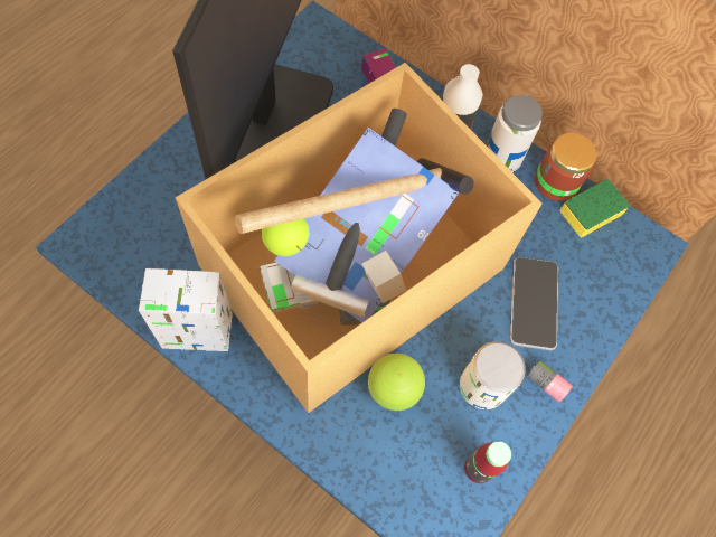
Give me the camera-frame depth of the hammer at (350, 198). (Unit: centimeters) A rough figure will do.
96 centimetres.
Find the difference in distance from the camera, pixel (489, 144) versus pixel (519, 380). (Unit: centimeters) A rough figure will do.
23 centimetres.
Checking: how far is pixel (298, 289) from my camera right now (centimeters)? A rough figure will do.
100 centimetres.
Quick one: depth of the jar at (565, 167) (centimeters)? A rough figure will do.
115 centimetres.
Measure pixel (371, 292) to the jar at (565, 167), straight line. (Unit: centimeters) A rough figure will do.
39 centimetres.
